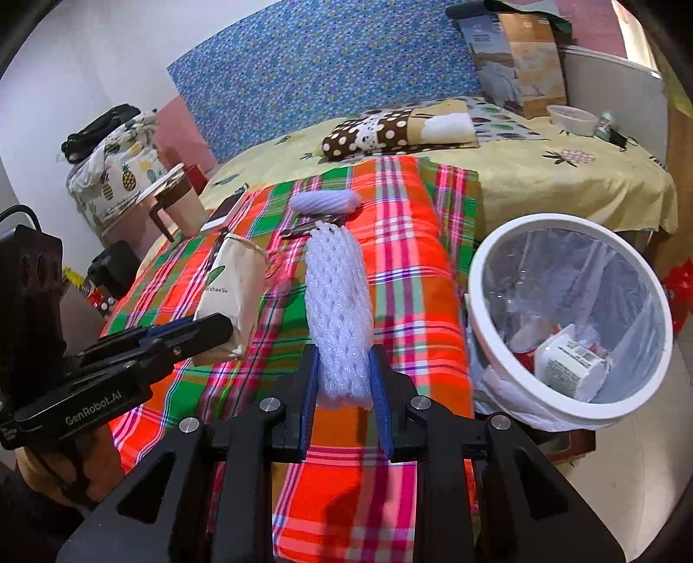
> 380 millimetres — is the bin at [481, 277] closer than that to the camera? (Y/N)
Y
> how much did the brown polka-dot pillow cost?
i can't tell its price from a photo.
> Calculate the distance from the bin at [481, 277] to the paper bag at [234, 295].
204 millimetres
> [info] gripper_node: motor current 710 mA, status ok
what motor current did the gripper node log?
710 mA
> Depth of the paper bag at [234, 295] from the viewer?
161 millimetres
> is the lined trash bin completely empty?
no, there's trash in it
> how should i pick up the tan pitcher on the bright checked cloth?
by its dark handle, keeping it upright
